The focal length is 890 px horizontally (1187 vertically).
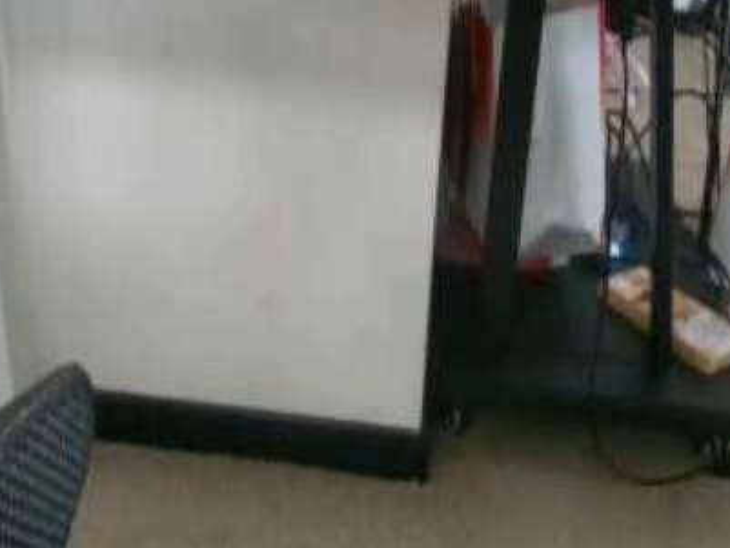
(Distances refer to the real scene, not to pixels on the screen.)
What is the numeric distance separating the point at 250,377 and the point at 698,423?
52.0 cm

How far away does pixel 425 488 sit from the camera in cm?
99.6

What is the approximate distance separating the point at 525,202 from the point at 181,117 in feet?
1.455

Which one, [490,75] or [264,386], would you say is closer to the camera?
[264,386]

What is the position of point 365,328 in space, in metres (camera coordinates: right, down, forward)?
(0.003, 0.046, 0.958)

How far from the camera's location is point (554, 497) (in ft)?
3.287

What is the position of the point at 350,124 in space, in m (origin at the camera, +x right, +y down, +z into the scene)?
(-0.012, -0.109, 0.885)

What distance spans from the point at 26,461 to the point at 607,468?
3.359ft

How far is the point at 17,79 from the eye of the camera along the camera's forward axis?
2.927ft

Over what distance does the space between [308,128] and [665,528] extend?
0.513m

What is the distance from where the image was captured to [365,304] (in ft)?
3.112

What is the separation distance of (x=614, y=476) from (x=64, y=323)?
2.107ft

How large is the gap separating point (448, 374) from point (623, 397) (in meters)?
0.205

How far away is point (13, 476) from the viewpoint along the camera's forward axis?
9.2 cm

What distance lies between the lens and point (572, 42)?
3.546 ft

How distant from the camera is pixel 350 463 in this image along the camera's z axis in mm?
1006

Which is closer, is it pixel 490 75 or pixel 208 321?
pixel 208 321

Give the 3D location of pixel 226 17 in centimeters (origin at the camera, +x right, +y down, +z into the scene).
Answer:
(-13.1, -18.4, 86.0)

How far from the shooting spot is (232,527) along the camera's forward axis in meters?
0.926

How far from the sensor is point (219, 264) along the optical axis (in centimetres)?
94.5
